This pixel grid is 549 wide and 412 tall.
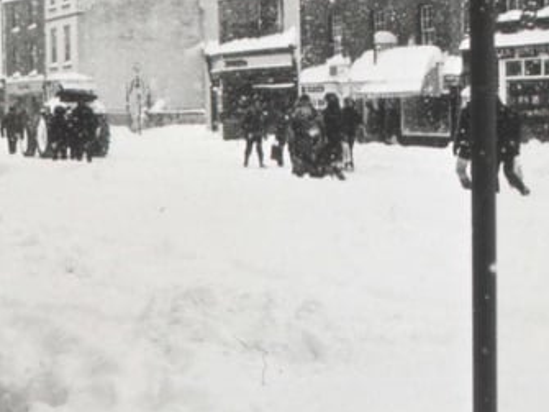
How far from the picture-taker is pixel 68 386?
6966 mm

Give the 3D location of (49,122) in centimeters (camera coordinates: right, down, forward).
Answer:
(-574, -213, 3000)

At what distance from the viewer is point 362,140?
1526 inches

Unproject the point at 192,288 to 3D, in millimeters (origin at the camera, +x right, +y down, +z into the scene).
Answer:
(-580, 580, 8253)

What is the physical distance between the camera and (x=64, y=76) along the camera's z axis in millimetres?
57690

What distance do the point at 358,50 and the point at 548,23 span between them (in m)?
9.28

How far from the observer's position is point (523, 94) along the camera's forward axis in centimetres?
3378

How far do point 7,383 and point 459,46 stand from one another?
29.9 metres

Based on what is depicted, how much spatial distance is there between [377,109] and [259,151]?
13.4m

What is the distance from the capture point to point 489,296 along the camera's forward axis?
4319 mm

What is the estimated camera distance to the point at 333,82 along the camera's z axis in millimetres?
39868

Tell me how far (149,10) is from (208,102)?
855cm

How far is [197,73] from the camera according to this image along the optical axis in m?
58.6

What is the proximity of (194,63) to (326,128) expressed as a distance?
125 feet

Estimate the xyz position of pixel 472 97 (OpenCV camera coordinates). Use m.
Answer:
(0.74, -0.40, 4.34)

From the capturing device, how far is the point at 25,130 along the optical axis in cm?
3440

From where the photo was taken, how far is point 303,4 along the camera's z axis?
43257 millimetres

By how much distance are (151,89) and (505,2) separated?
26.6 m
